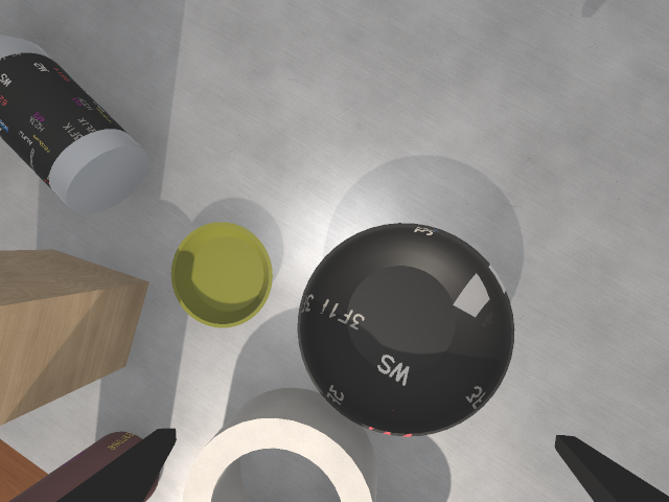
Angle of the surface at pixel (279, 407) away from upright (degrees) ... 0°
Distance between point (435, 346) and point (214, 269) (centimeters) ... 15.2cm
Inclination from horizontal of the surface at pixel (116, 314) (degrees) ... 90°
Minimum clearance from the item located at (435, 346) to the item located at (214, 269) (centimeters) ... 2.7cm
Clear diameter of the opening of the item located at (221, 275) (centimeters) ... 6.3cm
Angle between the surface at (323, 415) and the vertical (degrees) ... 0°
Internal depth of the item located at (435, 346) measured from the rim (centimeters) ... 3.3cm
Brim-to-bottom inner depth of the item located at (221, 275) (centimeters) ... 1.0cm
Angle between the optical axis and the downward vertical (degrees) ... 7°
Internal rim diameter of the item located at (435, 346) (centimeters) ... 11.6cm
